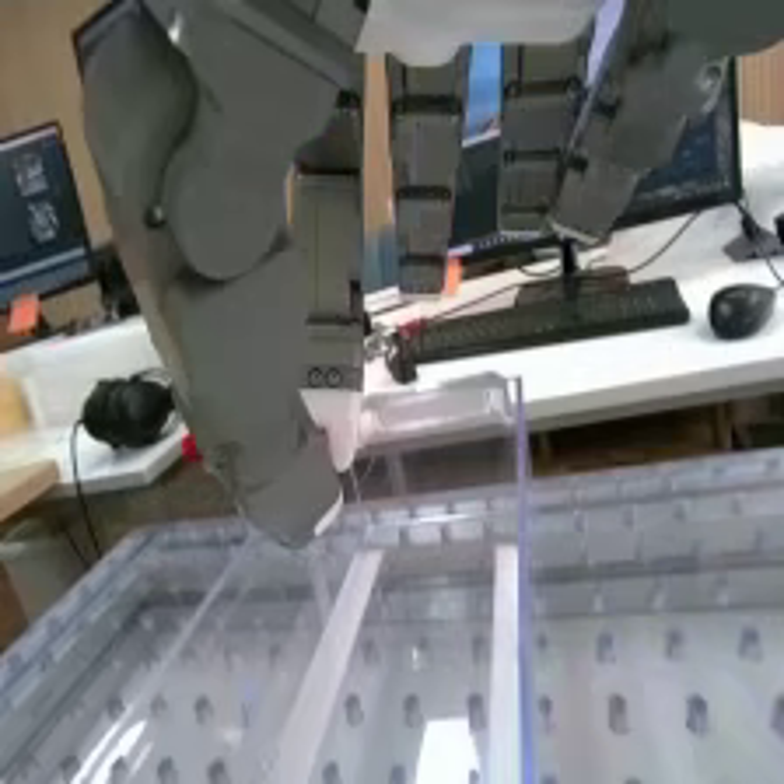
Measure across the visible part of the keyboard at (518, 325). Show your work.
Real size ≈ 41.0 cm
Endpoints: (409, 343), (679, 301)
Size in the image = √((679 - 409)² + (343 - 301)²) = 273 px
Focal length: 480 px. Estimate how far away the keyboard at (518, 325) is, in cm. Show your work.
Depth = focal length · real size / size in the image = 480 · 41.0 / 273 = 72.1 cm
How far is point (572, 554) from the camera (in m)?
0.234
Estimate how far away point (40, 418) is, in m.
1.019
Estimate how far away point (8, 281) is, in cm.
120.7
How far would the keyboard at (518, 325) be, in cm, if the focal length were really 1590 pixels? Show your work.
Depth = focal length · real size / size in the image = 1590 · 41.0 / 273 = 238.8 cm
